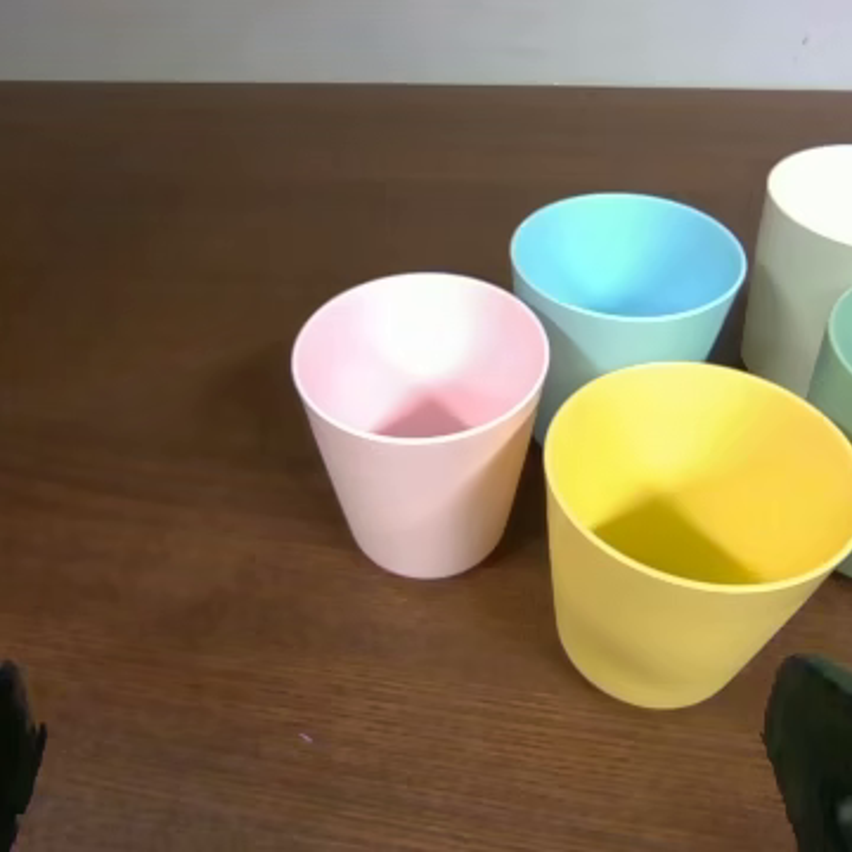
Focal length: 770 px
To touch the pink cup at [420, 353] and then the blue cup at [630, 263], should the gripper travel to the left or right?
right

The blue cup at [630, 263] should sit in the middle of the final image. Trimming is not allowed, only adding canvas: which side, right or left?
right

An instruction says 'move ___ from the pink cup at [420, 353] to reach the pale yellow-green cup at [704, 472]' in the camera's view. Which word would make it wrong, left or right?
left

